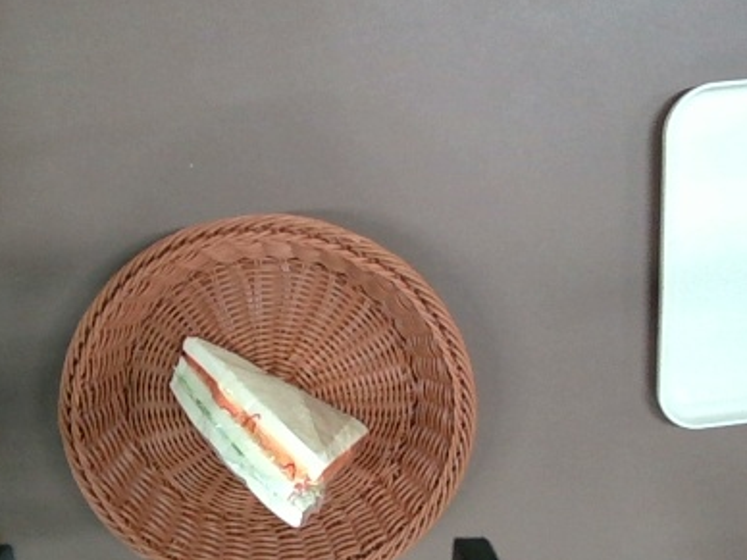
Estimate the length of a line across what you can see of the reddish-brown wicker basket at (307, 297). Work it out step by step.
Real size ≈ 28.9 cm
Edges: (60, 406), (474, 406)
Apparent size = 474 - 60 = 414 px
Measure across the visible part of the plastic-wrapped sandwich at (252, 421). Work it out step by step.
Real size ≈ 7.0 cm
Edges: (225, 464), (279, 380)
Apparent size = √((279 - 225)² + (464 - 380)²) = 100 px
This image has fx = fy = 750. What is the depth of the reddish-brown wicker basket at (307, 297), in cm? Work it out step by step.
Distance = focal length · real size / apparent size = 750 · 28.9 / 414 = 52.4 cm
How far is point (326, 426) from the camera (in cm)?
51.3
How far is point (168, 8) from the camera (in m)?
0.50
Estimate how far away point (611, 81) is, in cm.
52.5
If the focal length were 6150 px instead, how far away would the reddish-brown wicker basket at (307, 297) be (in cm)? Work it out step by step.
Distance = focal length · real size / apparent size = 6150 · 28.9 / 414 = 429.3 cm
